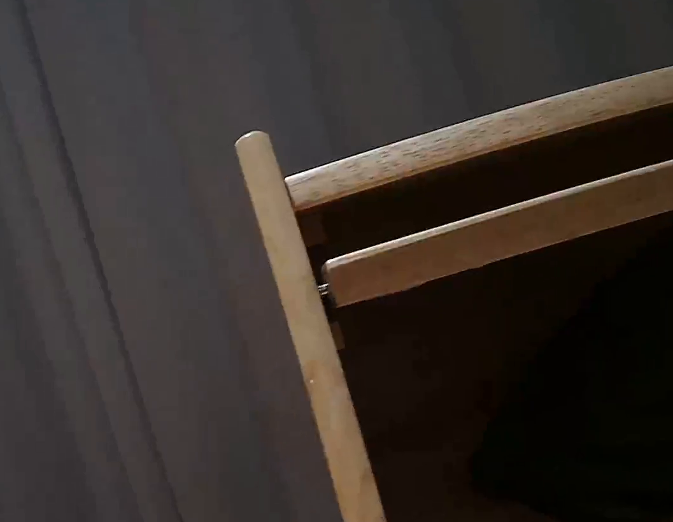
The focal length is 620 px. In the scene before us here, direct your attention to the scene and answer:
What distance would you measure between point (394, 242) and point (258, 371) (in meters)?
0.850

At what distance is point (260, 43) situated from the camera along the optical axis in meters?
1.091

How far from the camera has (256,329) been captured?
1.052m

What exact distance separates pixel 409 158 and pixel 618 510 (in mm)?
205

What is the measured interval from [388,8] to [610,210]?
37.81 inches

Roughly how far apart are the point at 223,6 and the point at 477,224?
3.237ft

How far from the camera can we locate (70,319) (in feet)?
3.338

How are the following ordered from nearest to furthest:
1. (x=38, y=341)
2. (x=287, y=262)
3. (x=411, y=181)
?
(x=287, y=262) → (x=411, y=181) → (x=38, y=341)

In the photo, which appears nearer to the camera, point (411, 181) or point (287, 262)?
point (287, 262)

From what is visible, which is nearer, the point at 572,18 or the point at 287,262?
the point at 287,262

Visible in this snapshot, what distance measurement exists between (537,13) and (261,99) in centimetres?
47.0

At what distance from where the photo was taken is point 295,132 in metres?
1.084

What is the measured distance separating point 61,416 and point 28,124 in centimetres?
52.0

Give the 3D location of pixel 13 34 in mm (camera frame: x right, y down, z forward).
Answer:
(-547, -417, 1039)

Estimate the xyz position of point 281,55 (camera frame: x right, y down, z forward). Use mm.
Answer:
(-86, -347, 1092)

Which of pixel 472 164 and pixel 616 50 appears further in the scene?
pixel 616 50

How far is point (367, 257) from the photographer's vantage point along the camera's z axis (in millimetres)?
228

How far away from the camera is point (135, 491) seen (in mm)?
1015

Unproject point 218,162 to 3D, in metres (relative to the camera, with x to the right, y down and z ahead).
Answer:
(-0.190, -0.173, 1.069)

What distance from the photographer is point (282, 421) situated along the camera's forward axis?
1046 mm

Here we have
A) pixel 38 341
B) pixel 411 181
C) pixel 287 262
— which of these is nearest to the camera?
pixel 287 262

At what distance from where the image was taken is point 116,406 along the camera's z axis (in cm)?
101.6

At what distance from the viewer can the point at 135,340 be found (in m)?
1.032
